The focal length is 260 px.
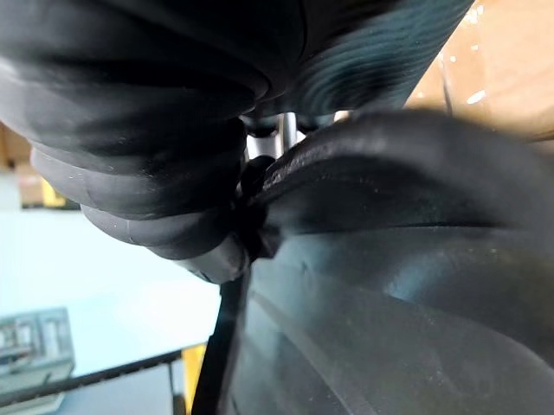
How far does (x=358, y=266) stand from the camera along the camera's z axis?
0.072 m

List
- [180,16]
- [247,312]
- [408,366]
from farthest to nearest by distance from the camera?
[247,312]
[408,366]
[180,16]

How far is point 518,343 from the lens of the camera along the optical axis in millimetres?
45

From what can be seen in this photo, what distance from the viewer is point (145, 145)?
0.051 meters

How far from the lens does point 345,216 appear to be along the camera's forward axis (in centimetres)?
7.1

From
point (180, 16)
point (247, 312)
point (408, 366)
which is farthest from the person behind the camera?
point (247, 312)

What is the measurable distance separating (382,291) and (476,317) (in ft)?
0.064

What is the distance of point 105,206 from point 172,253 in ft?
0.074

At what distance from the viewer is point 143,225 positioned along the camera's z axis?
0.067 m

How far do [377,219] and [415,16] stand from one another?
0.163ft

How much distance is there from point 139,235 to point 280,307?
2.10 inches

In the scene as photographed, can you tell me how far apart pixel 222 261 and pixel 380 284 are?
0.167 ft

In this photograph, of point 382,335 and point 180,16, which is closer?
point 180,16

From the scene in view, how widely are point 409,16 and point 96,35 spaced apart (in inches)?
2.65

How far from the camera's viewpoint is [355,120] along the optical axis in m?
0.056

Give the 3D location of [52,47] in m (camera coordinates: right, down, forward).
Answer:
(-0.030, -0.023, 0.035)

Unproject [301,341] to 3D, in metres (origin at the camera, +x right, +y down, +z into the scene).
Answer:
(0.010, 0.040, 0.086)

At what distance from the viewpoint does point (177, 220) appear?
0.222 ft

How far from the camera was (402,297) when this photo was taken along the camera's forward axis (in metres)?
0.062

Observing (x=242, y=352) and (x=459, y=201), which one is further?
(x=242, y=352)

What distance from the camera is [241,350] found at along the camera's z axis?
0.378ft

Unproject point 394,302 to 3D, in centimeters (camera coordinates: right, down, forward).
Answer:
(3.0, 2.0, 6.3)

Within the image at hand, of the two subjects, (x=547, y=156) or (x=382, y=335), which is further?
(x=382, y=335)
